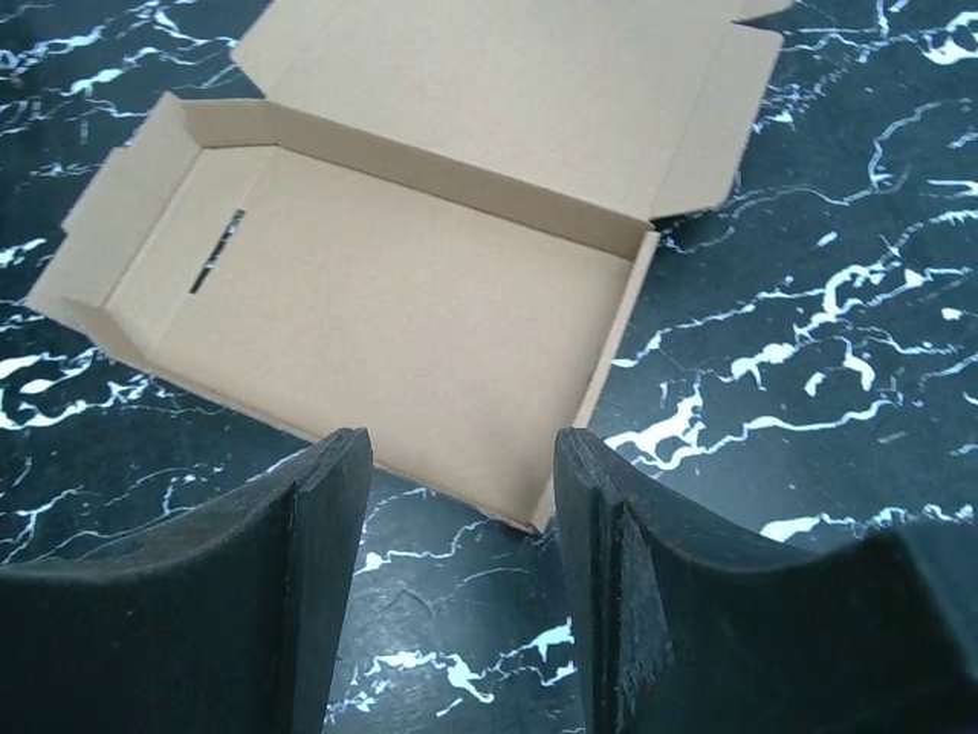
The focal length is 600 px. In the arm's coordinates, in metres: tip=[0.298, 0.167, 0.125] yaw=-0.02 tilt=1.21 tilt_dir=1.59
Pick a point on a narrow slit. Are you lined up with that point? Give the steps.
Narrow slit: pixel (239, 214)
Where the gripper would land, going straight down: (491, 495)
Error right in the image ~ -0.127 m
Error up in the image ~ 0.141 m
Image right, in the arm's axes = (cos(yaw), sin(yaw)) = (cos(-0.02), sin(-0.02)) = (1.000, -0.020)
Image up, in the arm's axes = (-sin(yaw), cos(yaw)) = (0.020, 1.000)
Move = error right * image right + error up * image up = -0.127 * (1.000, -0.020) + 0.141 * (0.020, 1.000) = (-0.124, 0.144) m
New position = tip + move = (0.298, 0.167) + (-0.124, 0.144) = (0.174, 0.311) m
Distance to move = sqrt((-0.124)**2 + 0.144**2) = 0.190 m
Lined up (within 0.02 m)? 0.190 >= 0.02, so no
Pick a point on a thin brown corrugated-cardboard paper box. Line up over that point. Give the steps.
Thin brown corrugated-cardboard paper box: pixel (446, 176)
Where the gripper would land, going straight down: (491, 495)
Error right in the image ~ -0.018 m
Error up in the image ~ 0.145 m
Image right, in the arm's axes = (cos(yaw), sin(yaw)) = (cos(-0.02), sin(-0.02)) = (1.000, -0.020)
Image up, in the arm's axes = (-sin(yaw), cos(yaw)) = (0.020, 1.000)
Move = error right * image right + error up * image up = -0.018 * (1.000, -0.020) + 0.145 * (0.020, 1.000) = (-0.015, 0.145) m
New position = tip + move = (0.298, 0.167) + (-0.015, 0.145) = (0.283, 0.312) m
Distance to move = sqrt((-0.015)**2 + 0.145**2) = 0.146 m
Lined up to begin with (within 0.02 m)? 0.146 >= 0.02, so no
